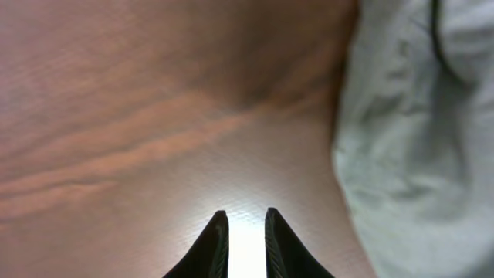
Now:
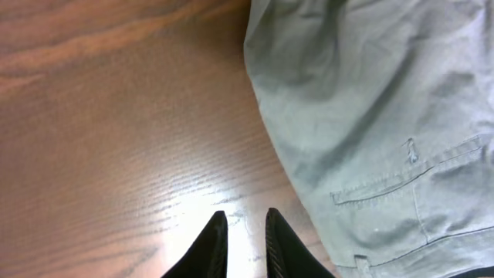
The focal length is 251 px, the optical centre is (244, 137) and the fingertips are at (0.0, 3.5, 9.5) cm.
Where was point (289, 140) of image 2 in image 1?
[393, 259]
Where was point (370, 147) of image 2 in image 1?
out of view
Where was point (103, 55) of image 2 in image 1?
[175, 160]
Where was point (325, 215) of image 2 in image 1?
out of view
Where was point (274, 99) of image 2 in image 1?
[374, 214]
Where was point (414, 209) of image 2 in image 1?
out of view
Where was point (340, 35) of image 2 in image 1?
[466, 141]
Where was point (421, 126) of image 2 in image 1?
out of view
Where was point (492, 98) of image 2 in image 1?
out of view
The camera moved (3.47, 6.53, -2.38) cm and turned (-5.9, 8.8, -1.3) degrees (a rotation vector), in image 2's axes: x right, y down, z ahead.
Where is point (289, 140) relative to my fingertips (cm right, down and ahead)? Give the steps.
In image 1: (393, 259)
Lens distortion: small
With the camera's turn undone = (393, 259) rotated by (5.9, -8.8, 1.3) degrees = (338, 224)
Parallax in y = 224 - 140 = 84 px
Pixels from centre = 224 - 137 = 87 px
Depth = (focal length · move down - pixels from centre · move ahead) / parallax = (251 · 6.53 - 87 · (-2.38)) / 84 = (1639.03 - (-207.06)) / 84 = 1846.09 / 84 = 22.0 cm
Right of the camera = (x - centre x) · depth / focal length = (289 - 244) · 22.0 / 251 = 3.9 cm
Down from the camera = (y - centre y) · depth / focal length = (140 - 137) · 22.0 / 251 = 0.3 cm
From the fingertips = (right, down, depth) - fingertips = (3.9, 0.3, 22.0) - (0.0, 3.5, 9.5) = (3.9, -3.2, 12.5) cm
Between the fingers? no
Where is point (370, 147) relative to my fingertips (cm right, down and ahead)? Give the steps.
In image 1: out of view, so can't triangulate
Depth ≈ 20.7 cm
Right of the camera = (x - centre x) · depth / focal length = (370 - 244) · 20.7 / 251 = 10.4 cm
Down from the camera = (y - centre y) · depth / focal length = (147 - 137) · 20.7 / 251 = 0.8 cm
From the fingertips = (right, down, depth) - fingertips = (10.4, 0.8, 20.7) - (0.0, 3.5, 9.5) = (10.4, -2.7, 11.2) cm
Between the fingers? no
